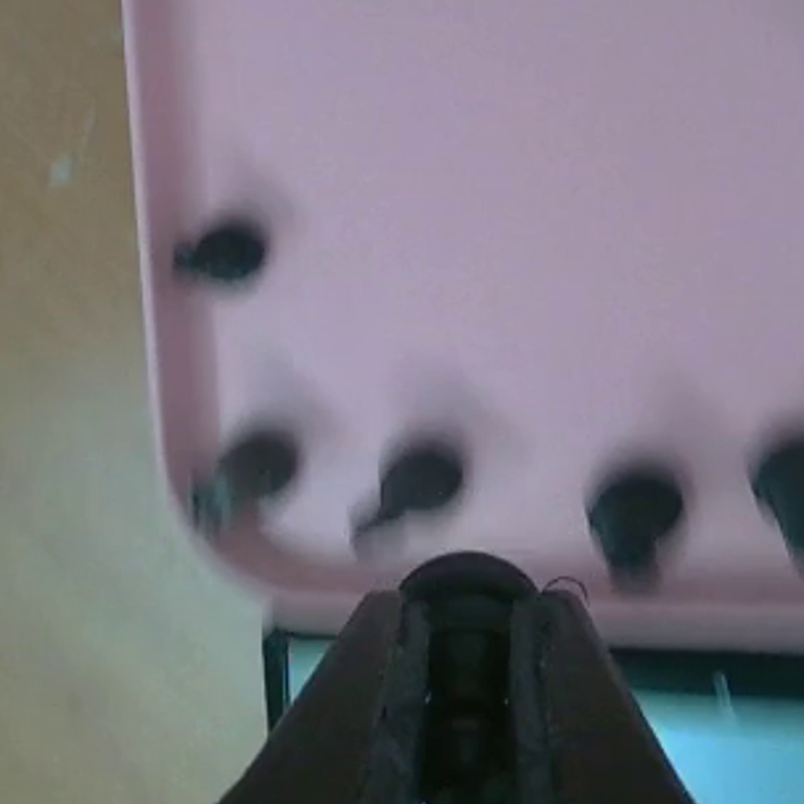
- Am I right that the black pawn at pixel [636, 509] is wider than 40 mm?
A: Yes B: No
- B: No
